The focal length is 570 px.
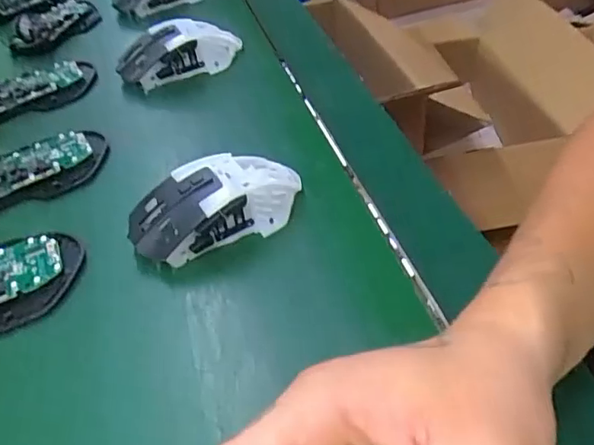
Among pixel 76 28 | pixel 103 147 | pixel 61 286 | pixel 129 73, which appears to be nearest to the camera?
pixel 61 286

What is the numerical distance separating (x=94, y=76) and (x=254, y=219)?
0.270 m

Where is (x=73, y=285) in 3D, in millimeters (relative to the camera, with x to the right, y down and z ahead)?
(-135, 38, 344)

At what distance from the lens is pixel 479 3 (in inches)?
94.67

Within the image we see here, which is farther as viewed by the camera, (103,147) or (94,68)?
(94,68)

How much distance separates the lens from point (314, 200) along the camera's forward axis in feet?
1.260

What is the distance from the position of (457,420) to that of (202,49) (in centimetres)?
42.2

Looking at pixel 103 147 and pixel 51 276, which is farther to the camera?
pixel 103 147

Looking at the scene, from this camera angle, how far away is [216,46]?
1.674 ft

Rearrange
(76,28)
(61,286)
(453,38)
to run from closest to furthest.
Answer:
(61,286), (76,28), (453,38)

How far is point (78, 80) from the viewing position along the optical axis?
0.517 m

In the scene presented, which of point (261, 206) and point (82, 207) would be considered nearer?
point (261, 206)

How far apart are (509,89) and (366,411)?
1740mm

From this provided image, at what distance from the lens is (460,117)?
1145 mm

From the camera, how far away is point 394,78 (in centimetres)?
144.9

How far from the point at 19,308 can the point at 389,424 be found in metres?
0.248

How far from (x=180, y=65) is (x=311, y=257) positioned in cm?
23.6

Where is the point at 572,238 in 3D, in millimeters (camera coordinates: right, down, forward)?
(121, 7, 251)

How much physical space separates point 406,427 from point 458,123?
1.078m

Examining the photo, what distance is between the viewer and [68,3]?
0.625 metres

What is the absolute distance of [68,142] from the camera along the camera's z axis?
0.440m

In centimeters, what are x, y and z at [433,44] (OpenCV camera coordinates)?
(38.1, -49.5, 158.7)

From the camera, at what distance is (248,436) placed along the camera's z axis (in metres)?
0.170
